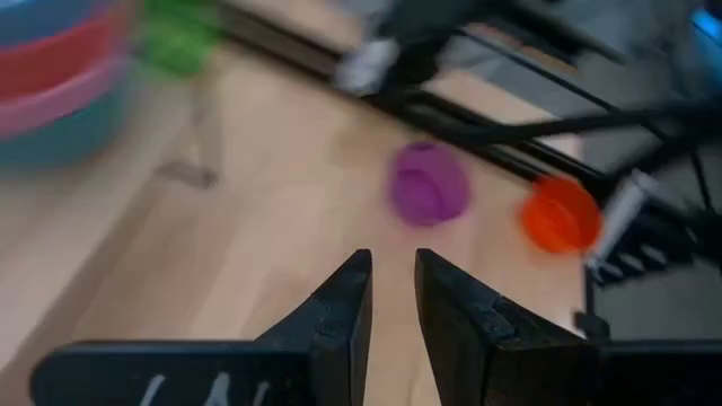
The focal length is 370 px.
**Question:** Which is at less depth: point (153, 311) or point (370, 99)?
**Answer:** Point (153, 311).

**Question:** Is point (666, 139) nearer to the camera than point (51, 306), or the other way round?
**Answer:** Point (51, 306).

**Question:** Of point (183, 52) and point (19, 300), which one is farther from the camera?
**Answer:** Point (183, 52).

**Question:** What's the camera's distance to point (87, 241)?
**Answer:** 22.9cm.

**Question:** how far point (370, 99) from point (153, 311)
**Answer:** 40.5cm.

